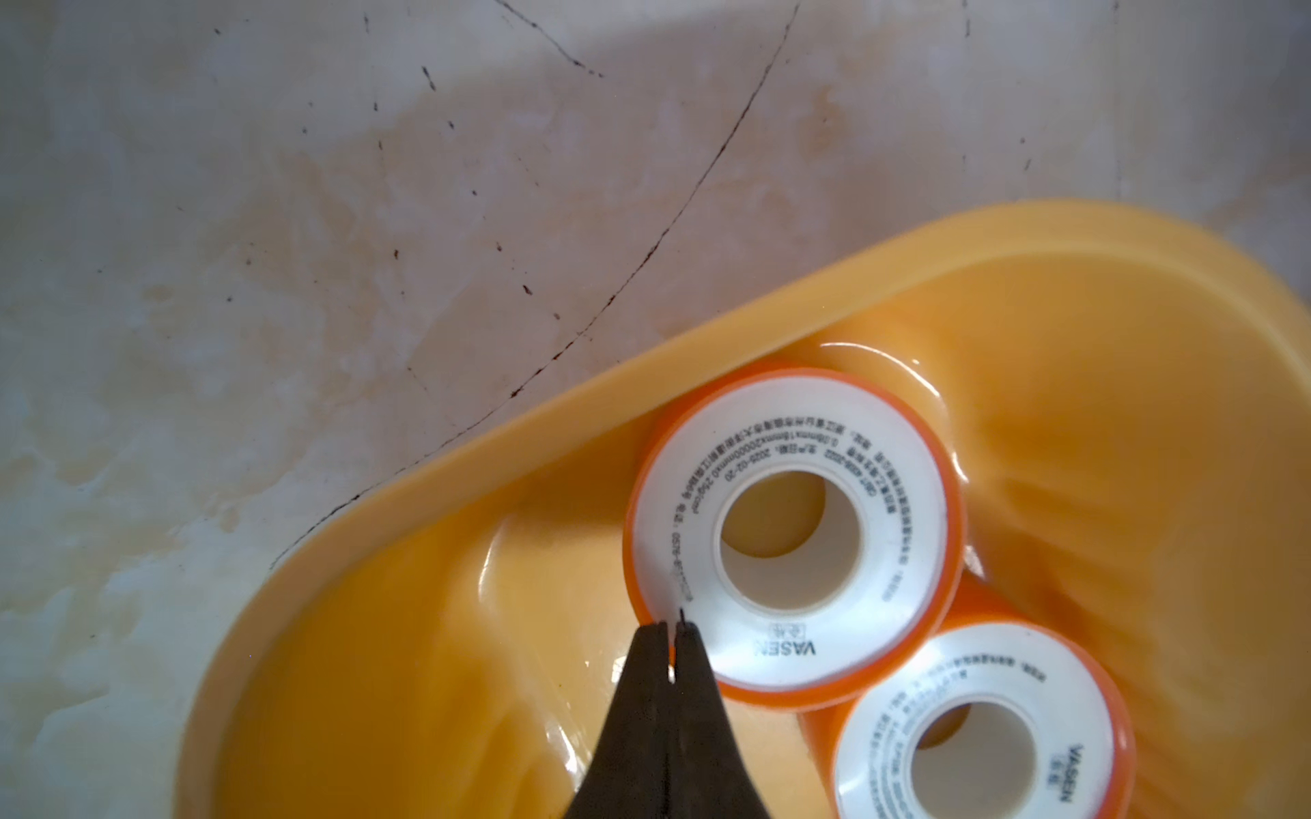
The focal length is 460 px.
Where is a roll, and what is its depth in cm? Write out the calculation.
Location: (812, 618)
Endpoints: (668, 421), (921, 642)
Size in the image = sqrt((921 - 668)^2 + (642 - 421)^2) = 336 px
Real size: about 7.0 cm
Distance from the camera = focal length * real size / size in the image = 460 * 7.0 / 336 = 9.6 cm
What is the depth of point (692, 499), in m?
0.095
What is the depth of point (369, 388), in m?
0.111
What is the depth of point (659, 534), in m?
0.096
